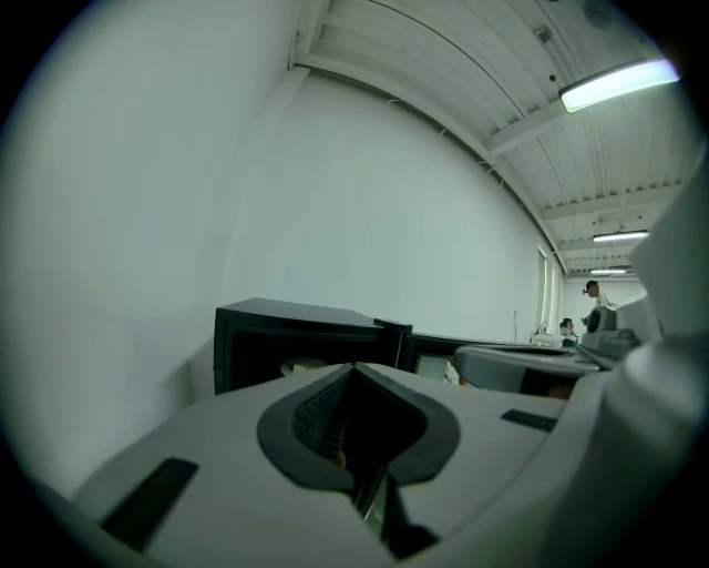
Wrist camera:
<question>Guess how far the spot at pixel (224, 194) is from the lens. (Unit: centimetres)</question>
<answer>I'd say 58.8 centimetres.</answer>
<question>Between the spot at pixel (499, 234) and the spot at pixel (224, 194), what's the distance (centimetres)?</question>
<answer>It's about 216.0 centimetres.</answer>
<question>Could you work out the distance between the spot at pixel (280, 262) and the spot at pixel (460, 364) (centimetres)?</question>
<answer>approx 71.5 centimetres</answer>
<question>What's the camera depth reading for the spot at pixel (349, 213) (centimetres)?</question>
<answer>Its depth is about 80.4 centimetres.</answer>
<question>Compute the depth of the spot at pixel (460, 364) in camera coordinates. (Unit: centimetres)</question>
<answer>It's 11.6 centimetres away.</answer>
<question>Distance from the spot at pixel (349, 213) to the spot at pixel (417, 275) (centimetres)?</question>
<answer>They're about 50.9 centimetres apart.</answer>
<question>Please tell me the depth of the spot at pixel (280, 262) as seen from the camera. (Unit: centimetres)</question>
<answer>The depth is 68.5 centimetres.</answer>
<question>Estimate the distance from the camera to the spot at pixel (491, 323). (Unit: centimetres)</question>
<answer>It's 121.4 centimetres away.</answer>
